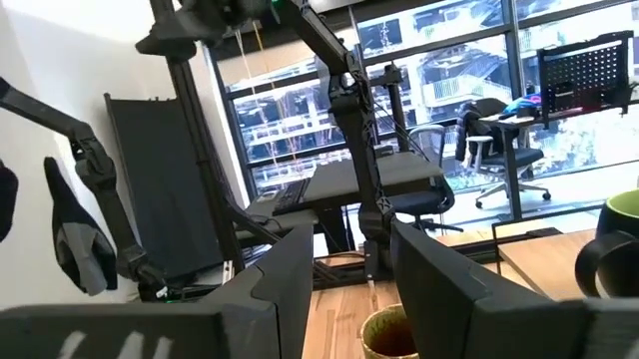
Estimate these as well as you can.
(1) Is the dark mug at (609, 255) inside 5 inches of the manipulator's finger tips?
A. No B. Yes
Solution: A
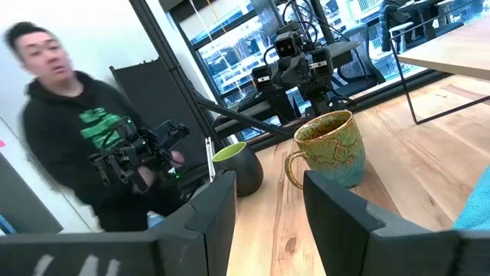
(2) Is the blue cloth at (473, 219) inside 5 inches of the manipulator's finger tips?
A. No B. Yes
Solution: A
